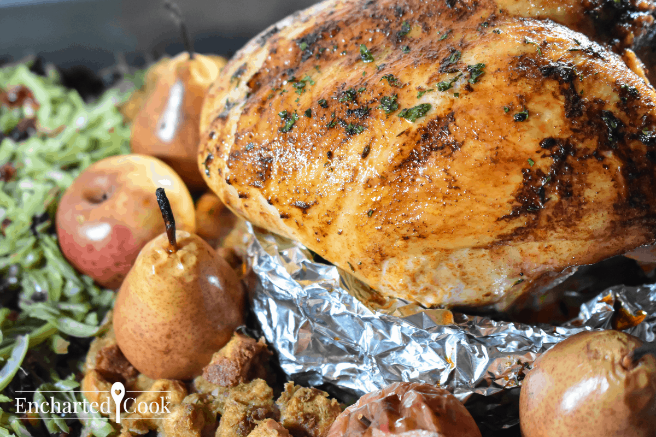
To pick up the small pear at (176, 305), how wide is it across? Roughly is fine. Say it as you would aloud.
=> two inches
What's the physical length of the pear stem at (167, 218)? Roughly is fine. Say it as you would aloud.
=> one inch
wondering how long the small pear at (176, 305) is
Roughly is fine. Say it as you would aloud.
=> three inches
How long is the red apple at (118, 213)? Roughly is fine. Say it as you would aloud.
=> three inches
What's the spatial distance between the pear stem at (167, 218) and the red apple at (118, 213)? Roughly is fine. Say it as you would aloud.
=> three inches
